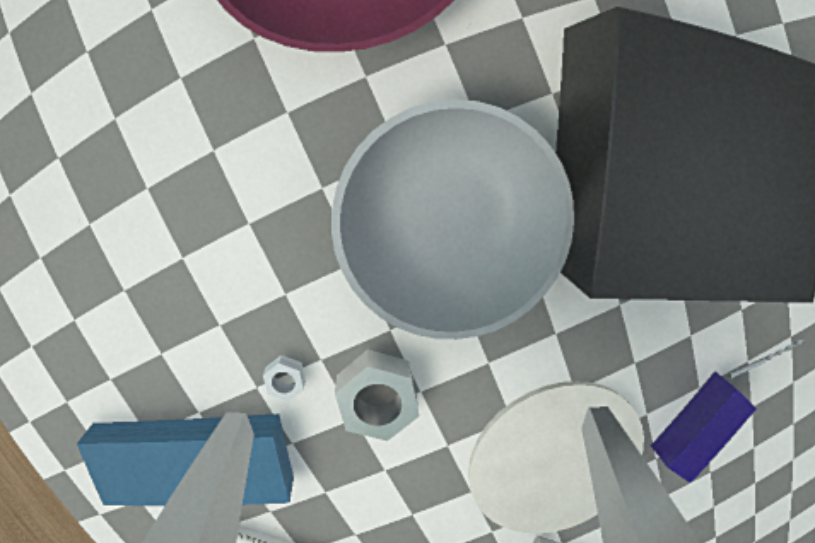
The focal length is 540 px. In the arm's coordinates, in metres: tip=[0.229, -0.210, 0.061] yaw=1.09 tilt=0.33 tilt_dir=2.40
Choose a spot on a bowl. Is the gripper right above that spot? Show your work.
Bowl: pixel (451, 219)
Going straight down, the gripper lands at: (399, 309)
Gap right in the image ≈ 0.021 m
Gap up in the image ≈ 0.038 m
Image right, in the arm's axes = (cos(yaw), sin(yaw)) = (cos(1.09), sin(1.09)) = (0.462, 0.887)
Image up, in the arm's axes = (-sin(yaw), cos(yaw)) = (-0.887, 0.462)
Move = gap right · image right + gap up · image up = 0.021 · (0.462, 0.887) + 0.038 · (-0.887, 0.462) = (-0.024, 0.036) m
New position = tip + move = (0.229, -0.210) + (-0.024, 0.036) = (0.205, -0.174) m
Distance to move = √((-0.024)² + 0.036²) = 0.043 m
Lined up (within 0.02 m)? 0.043 ≥ 0.02, so no
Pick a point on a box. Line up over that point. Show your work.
Box: pixel (696, 163)
Going straight down, the gripper lands at: (399, 309)
Gap right in the image ≈ 0.098 m
Gap up in the image ≈ 0.067 m
Image right, in the arm's axes = (cos(yaw), sin(yaw)) = (cos(1.09), sin(1.09)) = (0.462, 0.887)
Image up, in the arm's axes = (-sin(yaw), cos(yaw)) = (-0.887, 0.462)
Move = gap right · image right + gap up · image up = 0.098 · (0.462, 0.887) + 0.067 · (-0.887, 0.462) = (-0.014, 0.118) m
New position = tip + move = (0.229, -0.210) + (-0.014, 0.118) = (0.215, -0.092) m
Distance to move = √((-0.014)² + 0.118²) = 0.119 m
Lined up already (within 0.02 m)? 0.119 ≥ 0.02, so no
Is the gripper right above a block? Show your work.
Block: pixel (166, 455)
Going straight down, the gripper lands at: (399, 309)
Gap right in the image ≈ -0.109 m
Gap up in the image ≈ -0.057 m
Image right, in the arm's axes = (cos(yaw), sin(yaw)) = (cos(1.09), sin(1.09)) = (0.462, 0.887)
Image up, in the arm's axes = (-sin(yaw), cos(yaw)) = (-0.887, 0.462)
Move = gap right · image right + gap up · image up = -0.109 · (0.462, 0.887) + (-0.057) · (-0.887, 0.462) = (0.000, -0.123) m
New position = tip + move = (0.229, -0.210) + (0.000, -0.123) = (0.229, -0.333) m
Distance to move = √(0.000² + (-0.123)²) = 0.123 m
Lined up (within 0.02 m)? 0.123 ≥ 0.02, so no
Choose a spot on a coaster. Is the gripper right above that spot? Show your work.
Coaster: pixel (542, 458)
Going straight down, the gripper lands at: (399, 309)
Gap right in the image ≈ 0.068 m
Gap up in the image ≈ -0.080 m
Image right, in the arm's axes = (cos(yaw), sin(yaw)) = (cos(1.09), sin(1.09)) = (0.462, 0.887)
Image up, in the arm's axes = (-sin(yaw), cos(yaw)) = (-0.887, 0.462)
Move = gap right · image right + gap up · image up = 0.068 · (0.462, 0.887) + (-0.080) · (-0.887, 0.462) = (0.102, 0.023) m
New position = tip + move = (0.229, -0.210) + (0.102, 0.023) = (0.331, -0.187) m
Distance to move = √(0.102² + 0.023²) = 0.105 m
Lined up (within 0.02 m)? 0.105 ≥ 0.02, so no
